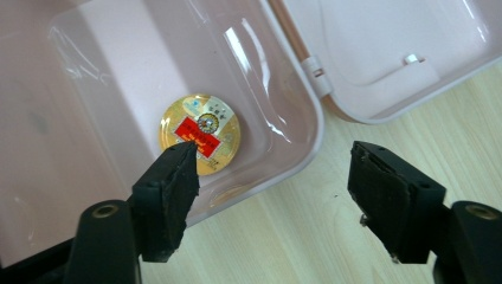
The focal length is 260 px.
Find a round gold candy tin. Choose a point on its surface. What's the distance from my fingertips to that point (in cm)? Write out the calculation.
Where the fingertips would meet: at (270, 156), depth ~ 11.2 cm
Round gold candy tin: at (199, 121), depth ~ 21.9 cm
Forward = object depth - fingertip depth = 21.9 - 11.2 = 10.7 cm
Right of the fingertips ~ -5.2 cm
Down from the fingertips ~ -2.4 cm
Total distance = sqrt(forward**2 + right**2 + down**2) = sqrt(10.7**2 + (-5.2)**2 + (-2.4)**2) = 12.1 cm
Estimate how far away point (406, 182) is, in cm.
6.9
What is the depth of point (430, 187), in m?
0.066
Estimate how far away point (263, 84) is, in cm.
24.8
